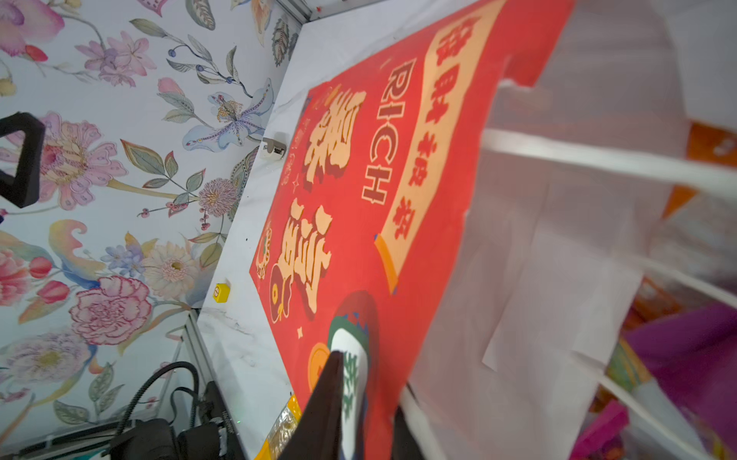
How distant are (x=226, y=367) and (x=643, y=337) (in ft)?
1.93

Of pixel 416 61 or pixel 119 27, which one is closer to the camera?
pixel 416 61

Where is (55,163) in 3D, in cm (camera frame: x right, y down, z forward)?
(-51.5, -8.9, 43.4)

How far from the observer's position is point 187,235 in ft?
1.99

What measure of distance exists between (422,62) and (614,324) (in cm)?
18.5

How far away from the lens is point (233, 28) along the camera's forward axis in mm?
538

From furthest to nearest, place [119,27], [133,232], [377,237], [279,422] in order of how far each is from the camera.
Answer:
[133,232] > [119,27] > [279,422] > [377,237]

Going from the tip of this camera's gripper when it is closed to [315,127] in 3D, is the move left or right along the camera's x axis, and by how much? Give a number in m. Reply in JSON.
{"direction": "left", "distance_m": 0.038}

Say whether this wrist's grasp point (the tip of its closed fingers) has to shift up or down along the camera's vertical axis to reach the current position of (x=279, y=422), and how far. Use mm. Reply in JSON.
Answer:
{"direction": "down", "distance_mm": 155}

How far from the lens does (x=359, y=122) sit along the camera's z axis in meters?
0.15

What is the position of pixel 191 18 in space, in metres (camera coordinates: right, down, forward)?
(-0.321, -0.360, 0.490)

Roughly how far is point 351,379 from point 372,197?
6.6 cm

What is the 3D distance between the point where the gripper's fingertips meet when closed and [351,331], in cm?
1.3

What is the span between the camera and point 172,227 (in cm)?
58.2

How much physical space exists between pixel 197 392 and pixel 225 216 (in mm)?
360

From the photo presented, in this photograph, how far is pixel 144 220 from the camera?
542 millimetres

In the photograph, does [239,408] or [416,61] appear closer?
[416,61]

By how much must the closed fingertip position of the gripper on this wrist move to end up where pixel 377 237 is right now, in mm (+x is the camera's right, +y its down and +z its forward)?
(6, -45, 9)

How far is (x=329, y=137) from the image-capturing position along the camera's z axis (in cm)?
18.1

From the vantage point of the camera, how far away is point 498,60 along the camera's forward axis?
71mm

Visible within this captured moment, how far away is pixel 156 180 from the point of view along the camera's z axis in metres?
0.54

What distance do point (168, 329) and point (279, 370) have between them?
0.44m

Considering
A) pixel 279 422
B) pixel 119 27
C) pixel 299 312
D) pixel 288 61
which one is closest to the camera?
pixel 299 312

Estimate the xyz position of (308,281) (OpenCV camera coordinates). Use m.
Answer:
(-0.031, 0.034, 0.155)

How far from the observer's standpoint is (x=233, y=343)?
1.655ft

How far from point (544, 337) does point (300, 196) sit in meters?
0.20
